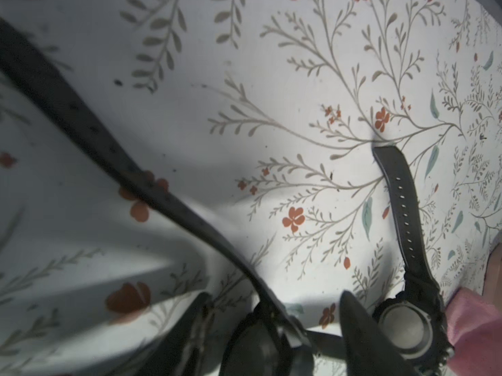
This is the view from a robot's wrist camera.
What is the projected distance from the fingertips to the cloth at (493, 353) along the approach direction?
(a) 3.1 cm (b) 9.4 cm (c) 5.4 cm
b

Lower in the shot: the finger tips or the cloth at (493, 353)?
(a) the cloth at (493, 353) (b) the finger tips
a

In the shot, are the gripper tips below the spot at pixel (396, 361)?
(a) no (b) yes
a

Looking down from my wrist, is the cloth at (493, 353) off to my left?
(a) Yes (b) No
b

